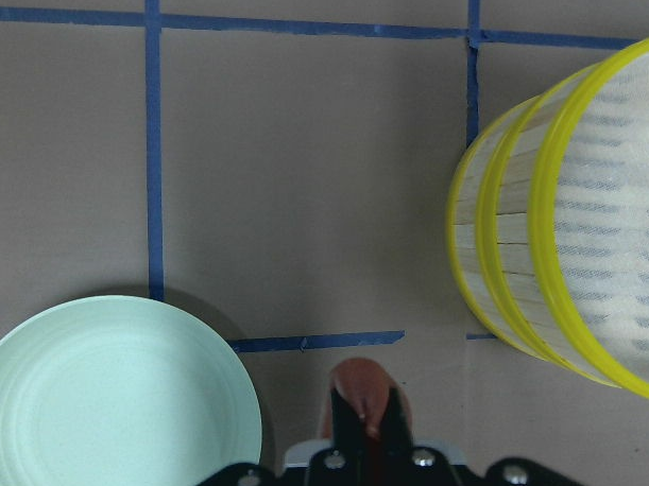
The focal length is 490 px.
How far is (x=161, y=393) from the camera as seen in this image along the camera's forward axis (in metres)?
0.357

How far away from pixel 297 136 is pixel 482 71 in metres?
0.159

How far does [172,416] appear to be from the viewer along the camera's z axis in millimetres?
358

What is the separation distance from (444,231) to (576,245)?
0.340ft

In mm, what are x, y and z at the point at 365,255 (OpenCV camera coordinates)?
(32, 10, 384)

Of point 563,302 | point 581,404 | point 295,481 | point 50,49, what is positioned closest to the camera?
point 295,481

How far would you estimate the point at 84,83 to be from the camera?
35.1cm

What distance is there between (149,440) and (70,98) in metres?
0.252

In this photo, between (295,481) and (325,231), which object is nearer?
(295,481)

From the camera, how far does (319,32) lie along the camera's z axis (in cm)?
37.5

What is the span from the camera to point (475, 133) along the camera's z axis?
39.5 cm

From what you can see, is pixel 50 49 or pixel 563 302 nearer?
pixel 563 302

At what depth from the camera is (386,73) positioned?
0.383 meters

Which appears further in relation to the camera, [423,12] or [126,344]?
[423,12]

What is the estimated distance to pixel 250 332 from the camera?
0.371 meters

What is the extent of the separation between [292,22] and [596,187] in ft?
0.799

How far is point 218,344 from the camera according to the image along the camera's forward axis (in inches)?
13.52

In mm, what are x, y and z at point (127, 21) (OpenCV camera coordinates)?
(-141, -159, 355)

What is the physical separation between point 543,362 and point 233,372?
253 mm

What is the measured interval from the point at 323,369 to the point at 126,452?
15.3cm

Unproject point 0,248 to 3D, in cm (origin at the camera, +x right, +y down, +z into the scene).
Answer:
(-22.7, 0.4, 34.5)

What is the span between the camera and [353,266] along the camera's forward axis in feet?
1.254

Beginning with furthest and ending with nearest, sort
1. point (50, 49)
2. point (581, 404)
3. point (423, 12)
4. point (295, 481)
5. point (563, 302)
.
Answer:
point (581, 404) > point (423, 12) > point (50, 49) > point (563, 302) > point (295, 481)
